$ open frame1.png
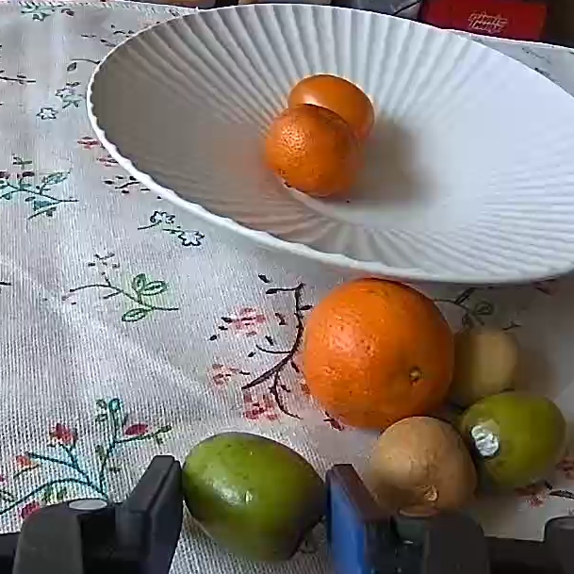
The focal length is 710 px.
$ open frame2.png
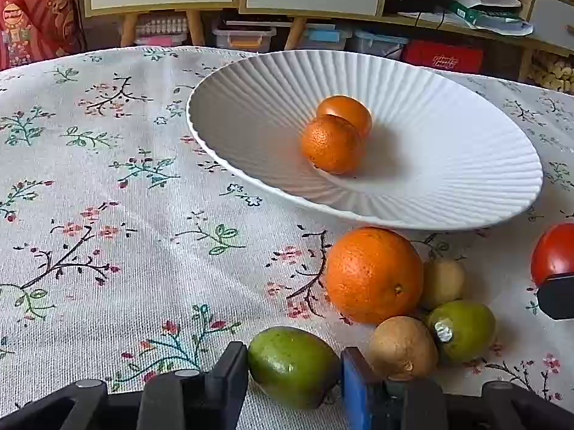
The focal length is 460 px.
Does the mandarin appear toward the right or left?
right
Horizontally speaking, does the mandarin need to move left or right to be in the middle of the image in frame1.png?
left
